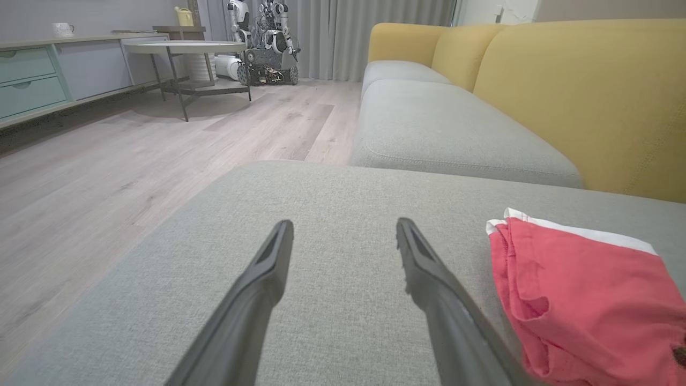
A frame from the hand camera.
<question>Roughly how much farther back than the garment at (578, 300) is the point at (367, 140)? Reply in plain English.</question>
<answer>The point at (367, 140) is farther by 51.3 cm.</answer>
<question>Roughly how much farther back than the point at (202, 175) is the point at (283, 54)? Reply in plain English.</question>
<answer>The point at (283, 54) is farther by 188.6 cm.</answer>
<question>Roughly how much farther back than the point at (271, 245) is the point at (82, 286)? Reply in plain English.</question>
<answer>The point at (82, 286) is farther by 56.3 cm.</answer>
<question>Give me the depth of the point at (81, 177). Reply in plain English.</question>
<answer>Roughly 110.6 cm from the viewpoint.</answer>
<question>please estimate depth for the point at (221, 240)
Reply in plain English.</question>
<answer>About 29.3 cm from the camera.</answer>
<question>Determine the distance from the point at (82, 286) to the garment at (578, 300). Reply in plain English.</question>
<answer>98.9 cm</answer>
